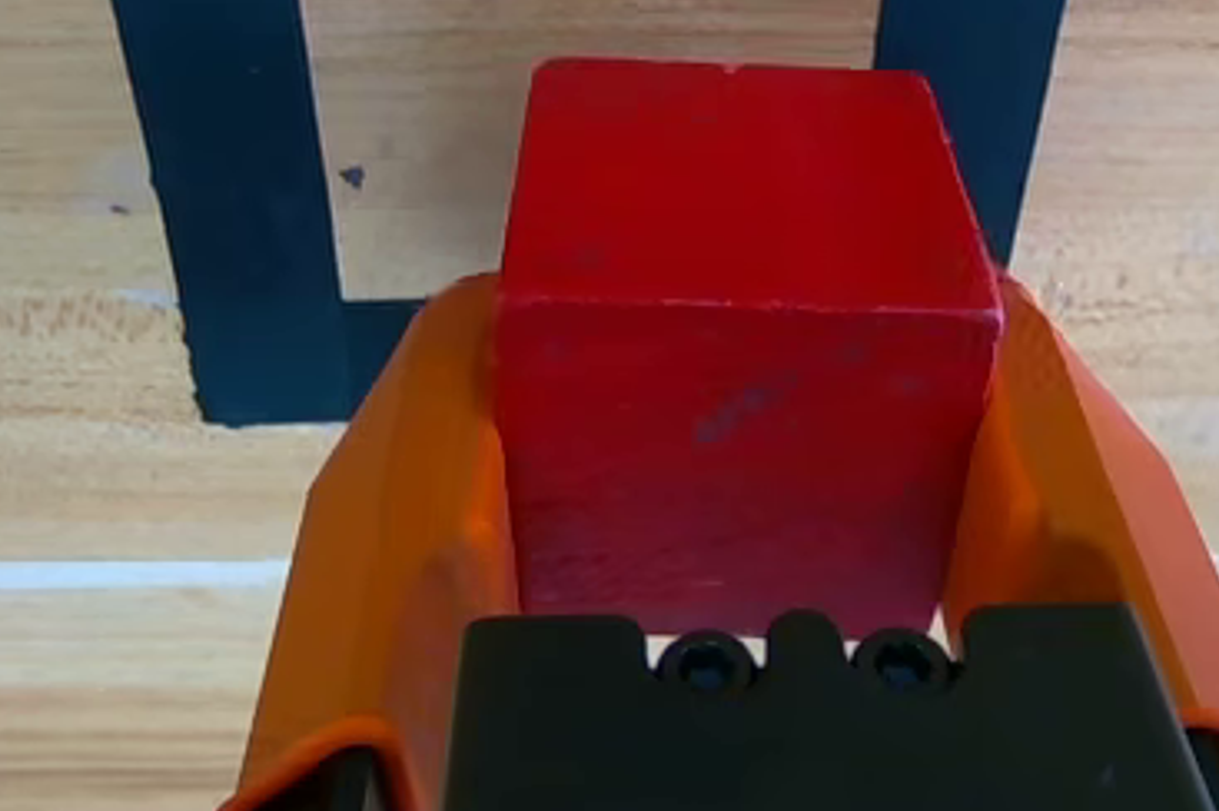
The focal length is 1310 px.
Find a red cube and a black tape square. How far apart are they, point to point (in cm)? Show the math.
Red cube: at (722, 347), depth ≈ 10.4 cm
Black tape square: at (190, 28), depth ≈ 14.0 cm
Offset in the image plane ≈ 6.3 cm
Depth offset = 14.0 - 10.4 = 3.6 cm
Total distance = √(offset in the image plane² + depth offset²) = √(6.3² + 3.6²) = 7.3 cm
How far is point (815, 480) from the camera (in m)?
0.113
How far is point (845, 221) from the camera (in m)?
0.110
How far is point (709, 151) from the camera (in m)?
0.116
